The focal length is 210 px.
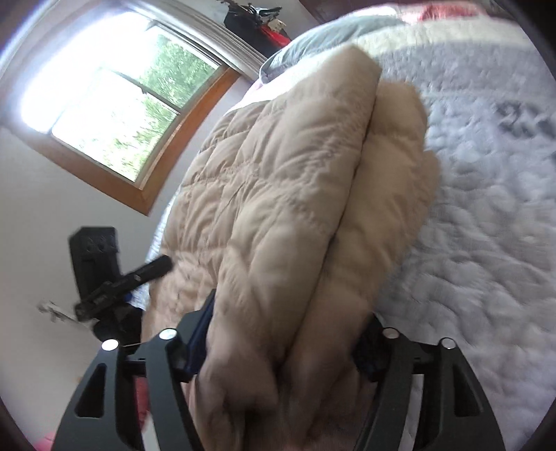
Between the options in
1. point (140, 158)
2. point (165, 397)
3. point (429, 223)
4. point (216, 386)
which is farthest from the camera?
point (140, 158)

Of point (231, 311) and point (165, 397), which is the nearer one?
point (165, 397)

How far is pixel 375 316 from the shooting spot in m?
0.084

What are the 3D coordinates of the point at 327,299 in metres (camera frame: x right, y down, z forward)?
(0.019, 0.024, 0.078)

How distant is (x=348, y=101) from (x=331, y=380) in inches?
5.01

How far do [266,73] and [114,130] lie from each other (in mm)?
1165

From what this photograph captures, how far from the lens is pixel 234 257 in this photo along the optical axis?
0.312 ft

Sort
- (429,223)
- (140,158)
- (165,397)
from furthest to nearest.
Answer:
(140,158) > (429,223) > (165,397)

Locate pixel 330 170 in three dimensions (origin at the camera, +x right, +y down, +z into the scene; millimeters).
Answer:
(21, -27, 80)

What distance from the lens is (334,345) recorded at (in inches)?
2.93

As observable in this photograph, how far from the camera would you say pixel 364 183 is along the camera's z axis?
0.279ft

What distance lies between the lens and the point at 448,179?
11.5 cm

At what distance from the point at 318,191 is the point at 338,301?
4.3 cm

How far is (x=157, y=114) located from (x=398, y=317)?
71.00 inches

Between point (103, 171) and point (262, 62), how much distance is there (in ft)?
5.221

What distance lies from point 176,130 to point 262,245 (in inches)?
64.17

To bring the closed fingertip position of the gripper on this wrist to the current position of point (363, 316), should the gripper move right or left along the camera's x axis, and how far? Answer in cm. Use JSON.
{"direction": "right", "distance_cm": 3.4}

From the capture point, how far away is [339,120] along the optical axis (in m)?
0.084

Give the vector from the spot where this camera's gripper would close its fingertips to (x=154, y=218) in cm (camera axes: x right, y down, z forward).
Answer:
(-84.3, -16.4, 115.4)

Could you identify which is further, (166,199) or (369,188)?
(166,199)

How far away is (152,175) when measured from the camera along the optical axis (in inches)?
48.81

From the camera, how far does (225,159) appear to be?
0.591 feet

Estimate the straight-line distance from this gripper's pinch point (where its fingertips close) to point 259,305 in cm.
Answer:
5.3

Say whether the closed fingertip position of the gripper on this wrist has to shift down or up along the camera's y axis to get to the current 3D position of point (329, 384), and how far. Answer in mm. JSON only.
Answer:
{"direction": "down", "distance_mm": 27}

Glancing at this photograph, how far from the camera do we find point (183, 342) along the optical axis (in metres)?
0.072

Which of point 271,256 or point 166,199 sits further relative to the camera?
point 166,199

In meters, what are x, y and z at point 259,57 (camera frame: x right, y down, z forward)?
(-0.163, -1.639, 1.425)
